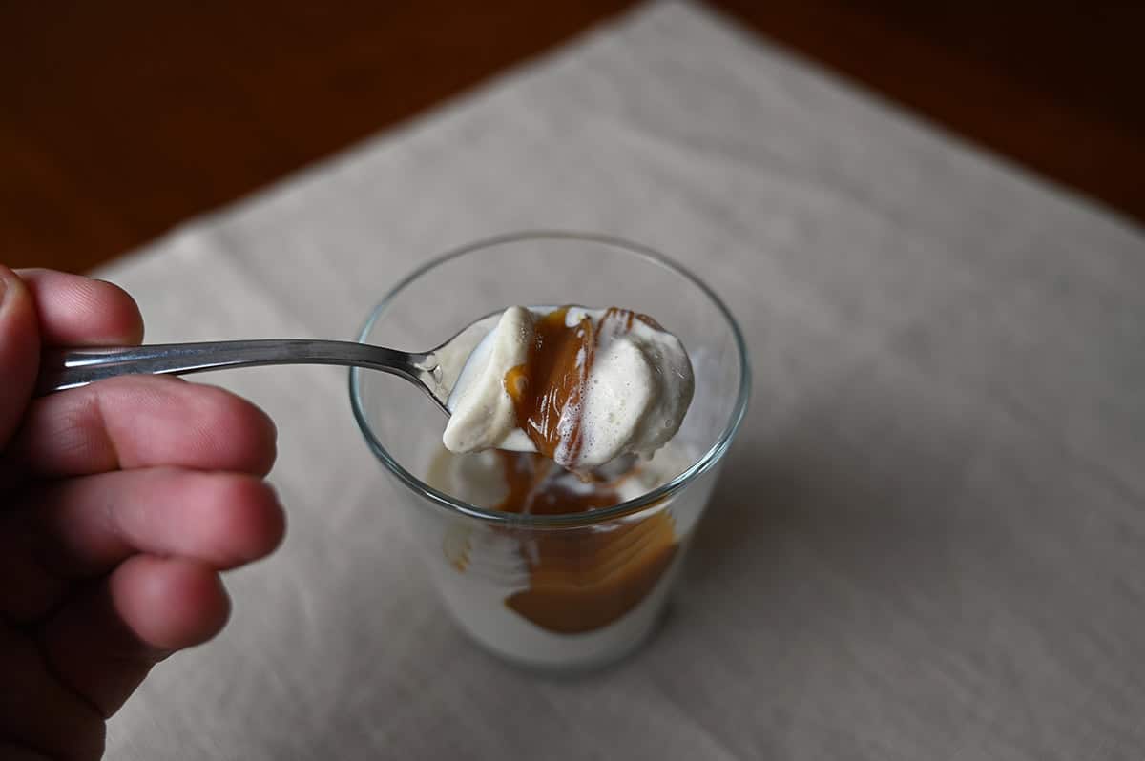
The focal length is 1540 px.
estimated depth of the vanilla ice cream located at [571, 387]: 26 cm
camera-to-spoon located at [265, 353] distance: 25 cm
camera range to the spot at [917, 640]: 29 cm
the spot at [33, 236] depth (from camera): 38 cm
